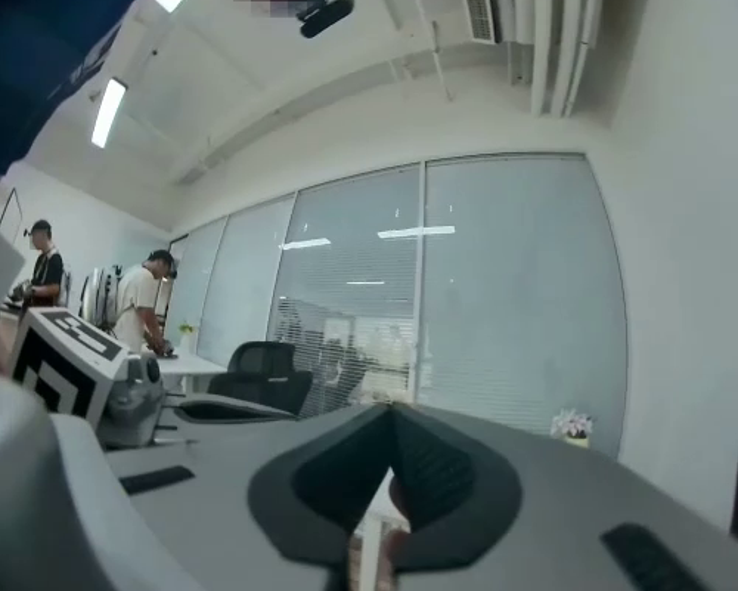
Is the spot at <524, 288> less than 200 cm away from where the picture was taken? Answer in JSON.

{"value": true}

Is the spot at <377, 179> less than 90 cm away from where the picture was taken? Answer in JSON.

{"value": false}

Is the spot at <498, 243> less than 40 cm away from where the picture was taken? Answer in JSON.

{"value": false}

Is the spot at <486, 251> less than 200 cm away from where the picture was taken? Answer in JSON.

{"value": true}

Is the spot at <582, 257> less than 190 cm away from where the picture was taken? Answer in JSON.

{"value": true}

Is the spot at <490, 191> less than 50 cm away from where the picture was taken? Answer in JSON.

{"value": false}

